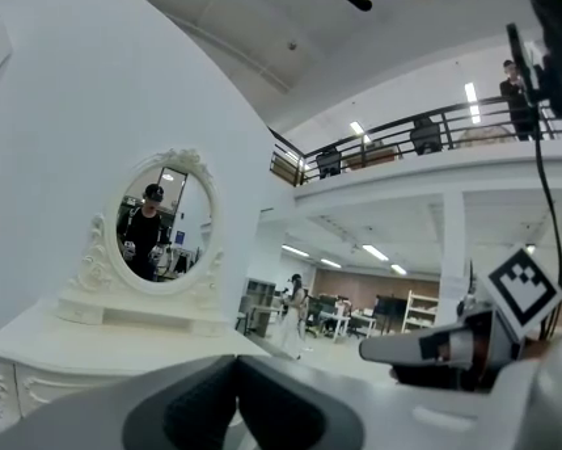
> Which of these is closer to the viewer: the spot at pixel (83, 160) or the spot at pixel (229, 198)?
the spot at pixel (83, 160)
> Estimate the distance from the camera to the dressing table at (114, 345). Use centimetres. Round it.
39 cm
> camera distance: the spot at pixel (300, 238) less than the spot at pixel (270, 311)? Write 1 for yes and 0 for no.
0
